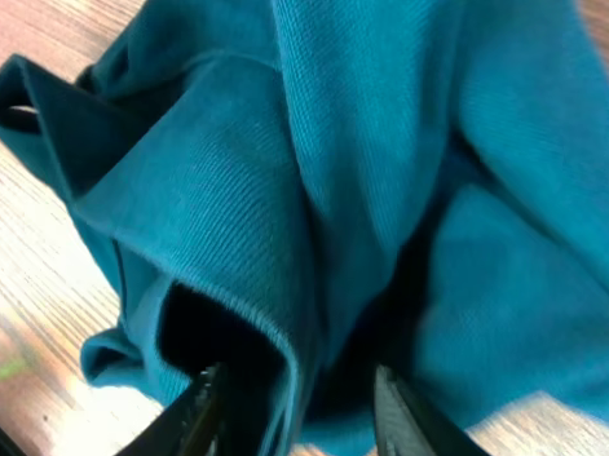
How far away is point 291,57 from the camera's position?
0.095 m

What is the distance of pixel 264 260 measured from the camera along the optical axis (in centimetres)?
8.5

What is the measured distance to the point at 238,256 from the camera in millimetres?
83

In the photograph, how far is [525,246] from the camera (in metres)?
0.114

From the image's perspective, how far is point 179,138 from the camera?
0.352 feet

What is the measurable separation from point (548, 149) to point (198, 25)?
130 mm

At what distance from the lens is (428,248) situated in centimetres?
12.6

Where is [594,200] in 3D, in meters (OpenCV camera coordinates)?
(0.079, -0.007, 0.112)

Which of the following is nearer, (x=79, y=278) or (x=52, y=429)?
(x=79, y=278)

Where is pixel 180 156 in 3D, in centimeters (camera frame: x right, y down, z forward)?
(-3.0, -1.7, 10.2)

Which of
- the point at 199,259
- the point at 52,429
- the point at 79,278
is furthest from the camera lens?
the point at 52,429

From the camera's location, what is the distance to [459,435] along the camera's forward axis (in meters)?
0.061

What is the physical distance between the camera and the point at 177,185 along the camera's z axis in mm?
96

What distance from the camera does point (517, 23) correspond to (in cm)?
10.9

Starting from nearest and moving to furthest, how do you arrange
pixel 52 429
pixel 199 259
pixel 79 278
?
pixel 199 259 → pixel 79 278 → pixel 52 429

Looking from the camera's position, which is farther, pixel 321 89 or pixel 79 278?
pixel 79 278

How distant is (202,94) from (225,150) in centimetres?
3.0

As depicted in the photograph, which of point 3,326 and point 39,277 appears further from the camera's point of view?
point 3,326

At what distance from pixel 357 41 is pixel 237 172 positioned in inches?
1.60

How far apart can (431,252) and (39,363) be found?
34.3cm

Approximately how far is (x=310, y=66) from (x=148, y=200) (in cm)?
4.9

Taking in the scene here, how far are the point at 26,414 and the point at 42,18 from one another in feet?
1.025

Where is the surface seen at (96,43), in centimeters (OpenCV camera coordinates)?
(-13.2, -11.7, 26.6)
